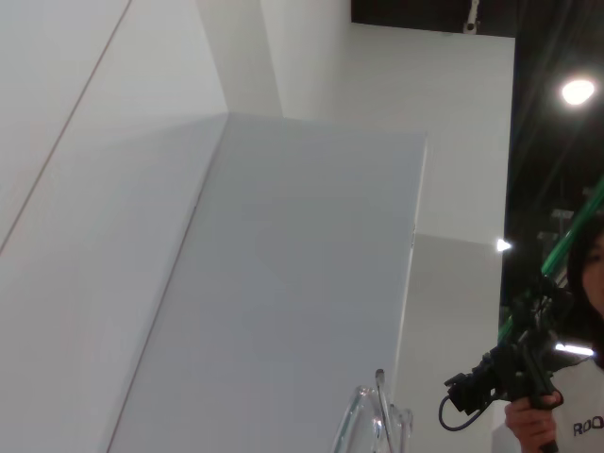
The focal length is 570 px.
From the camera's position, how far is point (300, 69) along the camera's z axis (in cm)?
188.1

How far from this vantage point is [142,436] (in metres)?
0.846

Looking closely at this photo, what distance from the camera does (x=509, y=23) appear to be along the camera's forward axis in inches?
117.48

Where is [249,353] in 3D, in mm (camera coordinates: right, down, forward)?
(-72, 194, 896)

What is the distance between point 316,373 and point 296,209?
292mm

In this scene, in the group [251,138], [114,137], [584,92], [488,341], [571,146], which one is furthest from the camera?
[571,146]

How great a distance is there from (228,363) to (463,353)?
1286 mm

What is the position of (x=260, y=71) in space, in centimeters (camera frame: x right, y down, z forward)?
(-8.8, -40.3, 147.1)

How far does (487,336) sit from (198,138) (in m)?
1.393

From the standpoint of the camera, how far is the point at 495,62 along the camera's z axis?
2.608 metres

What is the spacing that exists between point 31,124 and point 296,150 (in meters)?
0.576

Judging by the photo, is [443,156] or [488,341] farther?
[443,156]

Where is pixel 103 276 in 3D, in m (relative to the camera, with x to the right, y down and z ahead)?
(-0.249, 0.063, 0.750)

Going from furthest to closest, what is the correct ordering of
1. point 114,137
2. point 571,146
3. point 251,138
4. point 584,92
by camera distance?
point 571,146 > point 584,92 > point 251,138 > point 114,137

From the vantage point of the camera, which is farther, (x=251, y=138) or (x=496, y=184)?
(x=496, y=184)

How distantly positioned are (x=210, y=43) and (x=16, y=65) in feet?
2.071

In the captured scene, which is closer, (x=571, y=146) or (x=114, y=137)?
(x=114, y=137)

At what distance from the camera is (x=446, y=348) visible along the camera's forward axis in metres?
1.975

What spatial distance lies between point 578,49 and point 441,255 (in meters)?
2.410

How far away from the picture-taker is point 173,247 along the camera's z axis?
0.956 metres

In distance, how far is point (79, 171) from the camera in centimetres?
66.3

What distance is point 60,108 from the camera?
612mm

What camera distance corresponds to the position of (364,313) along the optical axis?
3.018 ft
